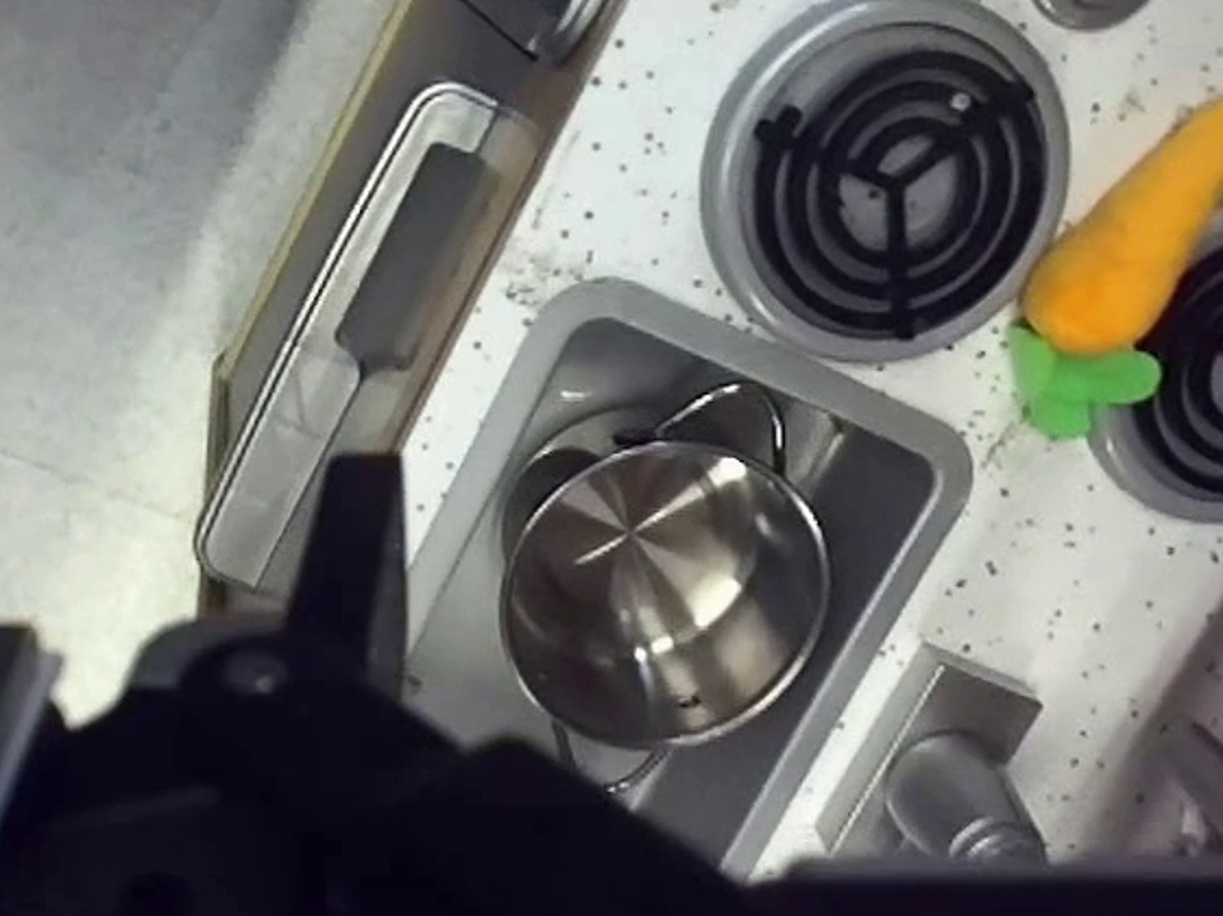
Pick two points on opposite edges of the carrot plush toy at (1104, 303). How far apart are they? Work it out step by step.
Real span ~ 12.3 cm
Edge pixels: (1049, 436), (1179, 126)
Apparent span = sqrt((1179 - 1049)**2 + (436 - 126)**2) = 336 px
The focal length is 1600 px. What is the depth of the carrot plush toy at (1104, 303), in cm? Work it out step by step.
Distance = focal length * real span / apparent span = 1600 * 12.3 / 336 = 58.6 cm
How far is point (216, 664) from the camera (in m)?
0.112
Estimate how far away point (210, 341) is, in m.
1.162
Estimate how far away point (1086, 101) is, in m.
0.580
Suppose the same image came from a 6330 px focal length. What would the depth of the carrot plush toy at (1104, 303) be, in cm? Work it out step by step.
Distance = focal length * real span / apparent span = 6330 * 12.3 / 336 = 231.7 cm
